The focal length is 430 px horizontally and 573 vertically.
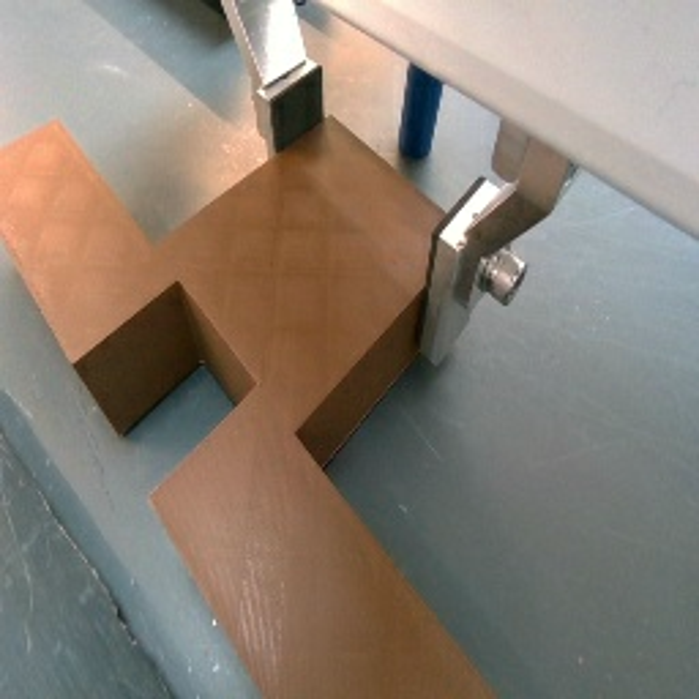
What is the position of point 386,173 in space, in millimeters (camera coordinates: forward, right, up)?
(147, 15, 46)

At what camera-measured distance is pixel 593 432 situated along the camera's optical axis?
5.35 inches

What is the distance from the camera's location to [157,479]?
124mm

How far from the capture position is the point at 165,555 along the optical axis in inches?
4.56

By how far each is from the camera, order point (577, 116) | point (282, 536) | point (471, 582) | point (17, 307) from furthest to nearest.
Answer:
point (17, 307), point (471, 582), point (282, 536), point (577, 116)

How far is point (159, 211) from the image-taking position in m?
0.167

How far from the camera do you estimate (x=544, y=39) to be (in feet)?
0.200

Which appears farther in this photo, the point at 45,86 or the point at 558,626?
the point at 45,86

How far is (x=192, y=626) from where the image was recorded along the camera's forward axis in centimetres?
10.9

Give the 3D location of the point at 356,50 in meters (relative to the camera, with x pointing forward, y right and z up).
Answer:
(0.218, 0.008, 0.115)

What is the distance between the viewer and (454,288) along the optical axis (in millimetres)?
118

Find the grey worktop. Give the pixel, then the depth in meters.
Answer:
(588, 520), 0.124 meters

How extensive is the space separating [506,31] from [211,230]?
3.78 inches

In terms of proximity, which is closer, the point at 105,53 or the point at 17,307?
the point at 17,307

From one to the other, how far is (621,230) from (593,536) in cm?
10.2

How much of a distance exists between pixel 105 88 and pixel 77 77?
0.016 m

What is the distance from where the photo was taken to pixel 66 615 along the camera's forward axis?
0.321 ft

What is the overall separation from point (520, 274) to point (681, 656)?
86 mm
